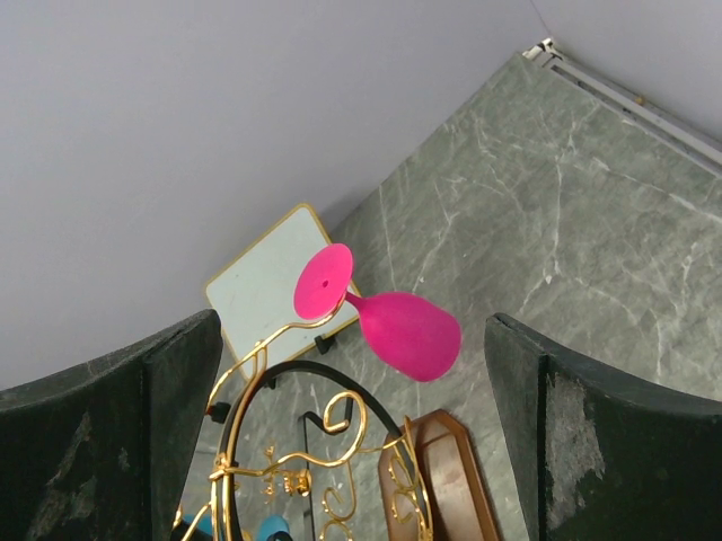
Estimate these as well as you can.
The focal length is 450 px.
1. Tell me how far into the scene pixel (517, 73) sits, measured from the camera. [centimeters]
Approximately 71.6 centimeters.
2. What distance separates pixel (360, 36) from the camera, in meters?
Around 0.648 meters.
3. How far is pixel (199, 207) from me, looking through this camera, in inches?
Roughly 30.1 inches.
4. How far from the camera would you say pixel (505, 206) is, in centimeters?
Maybe 62.1 centimeters.
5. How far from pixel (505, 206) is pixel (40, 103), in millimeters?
Estimated: 647 millimeters.
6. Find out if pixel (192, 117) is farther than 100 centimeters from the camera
no
